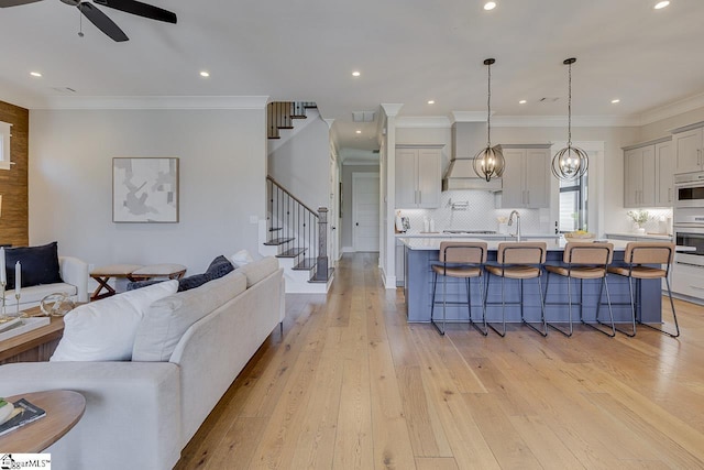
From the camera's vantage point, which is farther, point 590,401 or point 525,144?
point 525,144

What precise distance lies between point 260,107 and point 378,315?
3729mm

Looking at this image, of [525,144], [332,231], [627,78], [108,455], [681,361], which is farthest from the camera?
[332,231]

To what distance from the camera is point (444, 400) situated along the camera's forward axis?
2156mm

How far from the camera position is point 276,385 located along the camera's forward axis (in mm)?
2361

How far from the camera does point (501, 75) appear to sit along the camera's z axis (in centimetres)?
429

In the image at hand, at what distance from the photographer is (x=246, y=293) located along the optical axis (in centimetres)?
233

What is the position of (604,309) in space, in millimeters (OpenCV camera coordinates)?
(2886, 855, 3764)

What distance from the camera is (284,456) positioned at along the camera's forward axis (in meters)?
1.65

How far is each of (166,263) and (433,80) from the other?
485 cm

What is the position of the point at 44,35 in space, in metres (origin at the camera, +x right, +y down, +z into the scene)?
(-3.19, -2.07, 3.42)

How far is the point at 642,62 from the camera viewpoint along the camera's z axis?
395 centimetres

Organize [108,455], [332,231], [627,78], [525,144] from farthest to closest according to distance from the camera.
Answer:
[332,231] → [525,144] → [627,78] → [108,455]

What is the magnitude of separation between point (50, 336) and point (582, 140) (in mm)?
7711

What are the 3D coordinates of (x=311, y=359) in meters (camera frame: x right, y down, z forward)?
(-0.34, 1.06, 2.80)

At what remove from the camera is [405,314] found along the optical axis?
4094mm

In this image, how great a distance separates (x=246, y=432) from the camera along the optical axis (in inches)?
72.5

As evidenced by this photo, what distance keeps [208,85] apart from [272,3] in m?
2.27

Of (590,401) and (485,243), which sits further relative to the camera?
(485,243)

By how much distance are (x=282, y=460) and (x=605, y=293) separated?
3.88m

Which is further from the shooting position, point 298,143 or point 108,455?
point 298,143

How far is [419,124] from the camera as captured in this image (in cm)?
612

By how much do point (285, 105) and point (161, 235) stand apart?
3413 millimetres
